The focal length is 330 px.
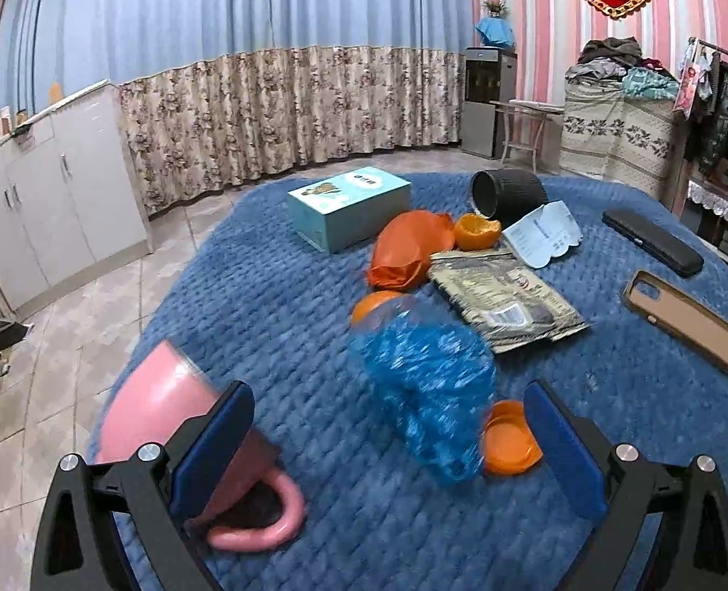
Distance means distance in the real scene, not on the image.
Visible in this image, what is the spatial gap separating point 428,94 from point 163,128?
2.145 m

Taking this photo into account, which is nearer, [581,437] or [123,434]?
[581,437]

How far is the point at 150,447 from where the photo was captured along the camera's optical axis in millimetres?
67

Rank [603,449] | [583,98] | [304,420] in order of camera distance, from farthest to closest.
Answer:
[583,98] > [304,420] > [603,449]

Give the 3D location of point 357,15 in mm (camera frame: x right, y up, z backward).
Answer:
(-92, 2102, -1826)

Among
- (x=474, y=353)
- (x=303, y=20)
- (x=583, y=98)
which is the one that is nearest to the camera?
(x=474, y=353)

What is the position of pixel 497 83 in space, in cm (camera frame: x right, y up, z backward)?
(109.0, 178.0, -219.4)

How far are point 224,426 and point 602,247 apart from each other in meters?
0.390

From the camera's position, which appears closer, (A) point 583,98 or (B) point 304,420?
(B) point 304,420

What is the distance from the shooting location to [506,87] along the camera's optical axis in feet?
7.299

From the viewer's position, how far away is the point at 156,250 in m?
1.482

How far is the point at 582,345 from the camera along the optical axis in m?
0.196

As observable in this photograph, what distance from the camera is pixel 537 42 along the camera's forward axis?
188.2 cm

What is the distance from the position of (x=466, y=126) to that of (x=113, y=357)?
3058 mm

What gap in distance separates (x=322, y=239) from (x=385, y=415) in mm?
185

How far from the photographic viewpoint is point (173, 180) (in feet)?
6.086

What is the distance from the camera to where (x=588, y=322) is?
21.0cm

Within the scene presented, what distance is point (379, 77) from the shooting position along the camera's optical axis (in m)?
2.234

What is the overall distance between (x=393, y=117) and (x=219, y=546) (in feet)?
9.521

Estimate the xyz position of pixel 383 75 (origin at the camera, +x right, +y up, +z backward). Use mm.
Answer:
(124, 1758, -2231)

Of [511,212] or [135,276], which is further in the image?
[135,276]

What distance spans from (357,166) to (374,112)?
1.743 feet

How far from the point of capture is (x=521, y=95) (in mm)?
2291
